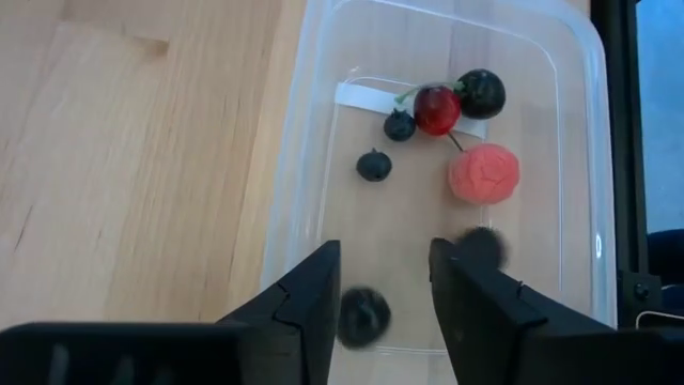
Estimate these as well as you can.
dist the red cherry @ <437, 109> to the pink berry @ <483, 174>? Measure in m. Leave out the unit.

0.037

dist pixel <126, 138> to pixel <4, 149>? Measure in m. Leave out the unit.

0.044

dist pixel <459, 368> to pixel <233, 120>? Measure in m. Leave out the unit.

0.134

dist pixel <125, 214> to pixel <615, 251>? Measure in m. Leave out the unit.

0.245

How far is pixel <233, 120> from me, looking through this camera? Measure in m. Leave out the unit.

0.158

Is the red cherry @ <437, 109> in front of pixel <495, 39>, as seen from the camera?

Yes

